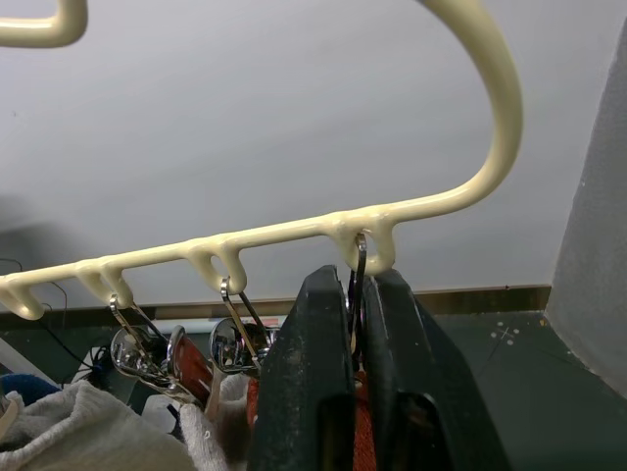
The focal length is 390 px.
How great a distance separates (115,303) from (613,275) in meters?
0.94

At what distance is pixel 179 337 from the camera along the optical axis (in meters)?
0.13

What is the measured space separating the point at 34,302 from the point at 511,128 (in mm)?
155

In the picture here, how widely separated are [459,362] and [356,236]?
0.119 feet

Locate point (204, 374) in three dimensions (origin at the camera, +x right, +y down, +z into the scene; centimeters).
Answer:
(-3.8, 4.9, 13.2)

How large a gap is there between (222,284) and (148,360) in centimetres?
4.1

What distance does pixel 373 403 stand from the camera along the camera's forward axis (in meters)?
0.07

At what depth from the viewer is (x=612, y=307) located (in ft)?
2.59

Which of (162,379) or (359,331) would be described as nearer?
(359,331)

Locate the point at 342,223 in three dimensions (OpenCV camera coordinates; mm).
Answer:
(7, -2, 90)

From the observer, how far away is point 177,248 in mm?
113

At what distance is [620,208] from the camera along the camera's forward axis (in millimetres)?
714

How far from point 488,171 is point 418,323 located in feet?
0.11

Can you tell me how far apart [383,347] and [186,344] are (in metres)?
0.09

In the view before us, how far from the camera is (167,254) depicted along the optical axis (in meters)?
0.12

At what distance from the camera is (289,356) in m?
0.07

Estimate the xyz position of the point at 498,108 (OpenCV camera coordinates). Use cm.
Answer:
(3.7, -2.5, 7.6)

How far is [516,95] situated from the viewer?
7.4 cm

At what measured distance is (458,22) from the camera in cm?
7.1
